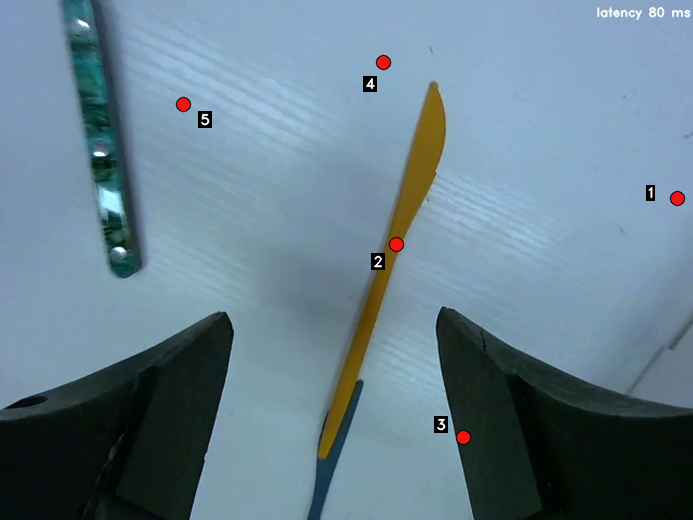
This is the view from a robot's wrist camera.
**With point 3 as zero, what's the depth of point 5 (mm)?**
71

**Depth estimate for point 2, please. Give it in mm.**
205

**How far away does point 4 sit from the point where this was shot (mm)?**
185

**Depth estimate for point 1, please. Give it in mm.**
204

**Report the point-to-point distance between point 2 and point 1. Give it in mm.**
137

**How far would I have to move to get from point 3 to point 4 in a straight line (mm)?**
152

